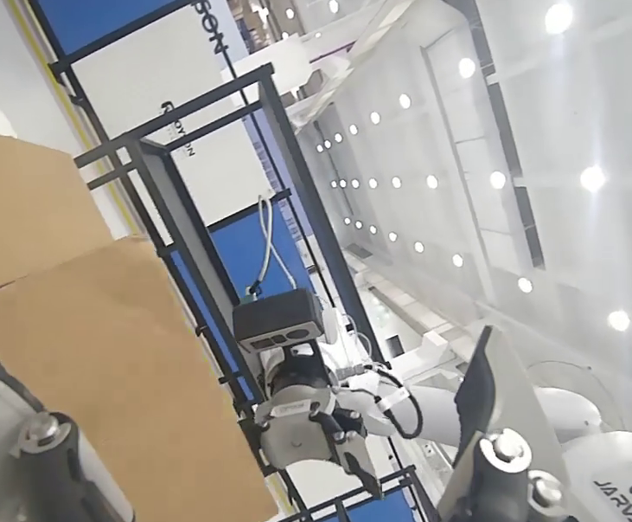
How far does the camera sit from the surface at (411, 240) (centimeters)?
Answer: 724.7 centimeters from the camera.
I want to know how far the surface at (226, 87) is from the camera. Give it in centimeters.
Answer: 94.3 centimeters, roughly.
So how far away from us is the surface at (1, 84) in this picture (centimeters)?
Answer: Approximately 209.7 centimeters.
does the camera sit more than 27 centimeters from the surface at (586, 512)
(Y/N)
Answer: Y.
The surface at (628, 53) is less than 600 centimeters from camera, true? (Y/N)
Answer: Y.
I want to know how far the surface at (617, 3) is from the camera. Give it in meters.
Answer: Looks like 4.199 meters.
